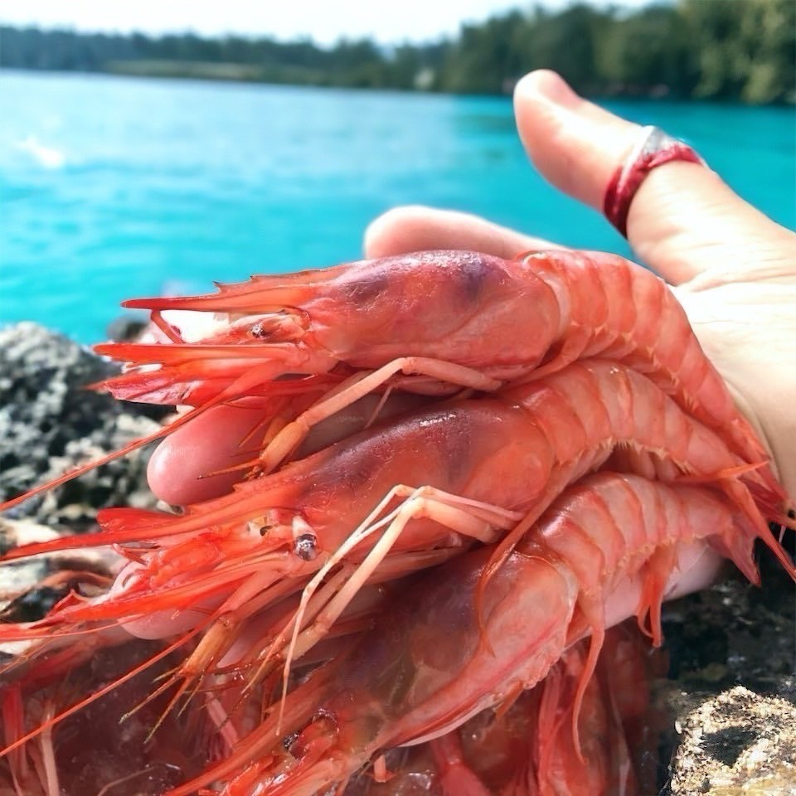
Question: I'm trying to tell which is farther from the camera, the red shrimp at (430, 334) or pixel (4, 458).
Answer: pixel (4, 458)

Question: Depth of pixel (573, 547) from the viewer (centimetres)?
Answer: 28.7

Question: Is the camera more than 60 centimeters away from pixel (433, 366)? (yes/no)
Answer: no

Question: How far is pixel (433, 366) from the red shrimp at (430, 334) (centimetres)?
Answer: 0.7

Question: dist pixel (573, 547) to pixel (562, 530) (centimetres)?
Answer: 0.5

